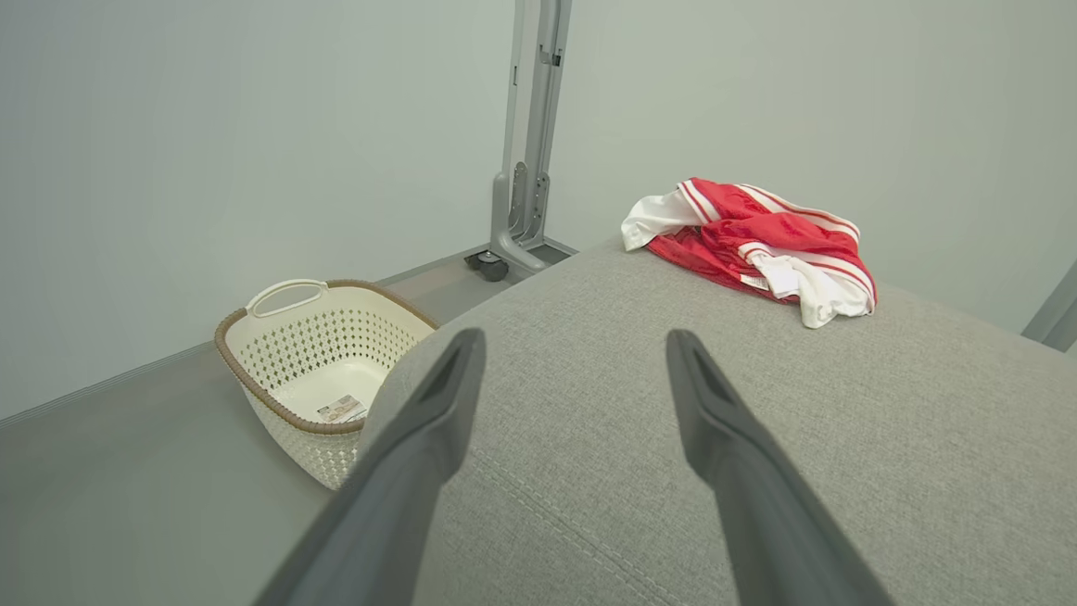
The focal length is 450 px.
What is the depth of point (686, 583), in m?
0.22
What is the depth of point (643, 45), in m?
0.87
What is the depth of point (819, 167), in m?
0.78
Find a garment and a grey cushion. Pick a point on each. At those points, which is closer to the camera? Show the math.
Garment: pixel (773, 248), depth ~ 44.0 cm
Grey cushion: pixel (971, 450), depth ~ 28.0 cm
Comparison: 28.0 < 44.0
Answer: grey cushion
